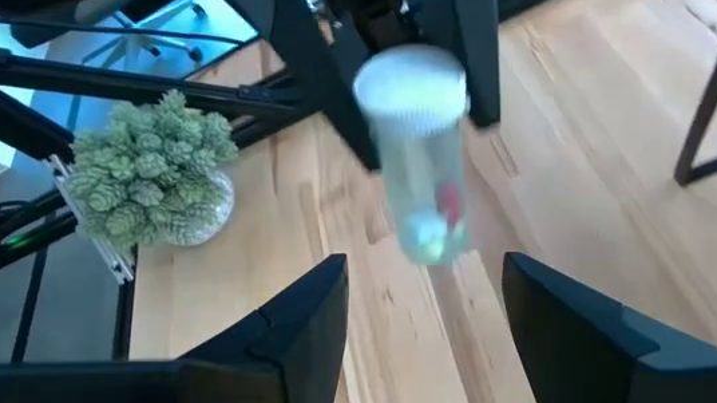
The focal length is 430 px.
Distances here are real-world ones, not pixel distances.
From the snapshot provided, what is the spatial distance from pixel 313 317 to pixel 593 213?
0.305 metres

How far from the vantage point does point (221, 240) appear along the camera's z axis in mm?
466

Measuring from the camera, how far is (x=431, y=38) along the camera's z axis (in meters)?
0.110

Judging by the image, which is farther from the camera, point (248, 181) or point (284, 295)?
point (248, 181)

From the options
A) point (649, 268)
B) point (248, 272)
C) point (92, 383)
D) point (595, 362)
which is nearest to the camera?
point (92, 383)

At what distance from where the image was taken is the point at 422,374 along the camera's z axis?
31.8 centimetres

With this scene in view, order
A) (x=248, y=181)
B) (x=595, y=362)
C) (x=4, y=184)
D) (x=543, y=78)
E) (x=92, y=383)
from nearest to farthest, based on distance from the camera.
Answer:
(x=92, y=383)
(x=595, y=362)
(x=543, y=78)
(x=248, y=181)
(x=4, y=184)

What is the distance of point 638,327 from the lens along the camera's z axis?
6.4 cm

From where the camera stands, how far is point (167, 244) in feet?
1.642

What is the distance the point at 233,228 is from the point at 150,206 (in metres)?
0.098

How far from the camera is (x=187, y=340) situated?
0.426 metres

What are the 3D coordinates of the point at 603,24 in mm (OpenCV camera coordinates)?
(229, -165, 383)

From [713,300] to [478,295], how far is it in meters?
0.151

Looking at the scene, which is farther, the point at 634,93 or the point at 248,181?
the point at 248,181

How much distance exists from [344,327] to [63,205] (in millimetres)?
640

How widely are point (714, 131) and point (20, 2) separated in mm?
399

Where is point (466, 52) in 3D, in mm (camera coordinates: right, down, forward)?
(26, -35, 100)

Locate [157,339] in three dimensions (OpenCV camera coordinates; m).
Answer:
(-0.199, 0.137, 0.444)

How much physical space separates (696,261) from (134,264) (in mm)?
535

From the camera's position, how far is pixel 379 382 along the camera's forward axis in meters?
0.329

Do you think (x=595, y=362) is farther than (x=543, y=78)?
No

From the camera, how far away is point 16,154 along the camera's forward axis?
105.12 inches

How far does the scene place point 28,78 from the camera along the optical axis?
39.9 centimetres
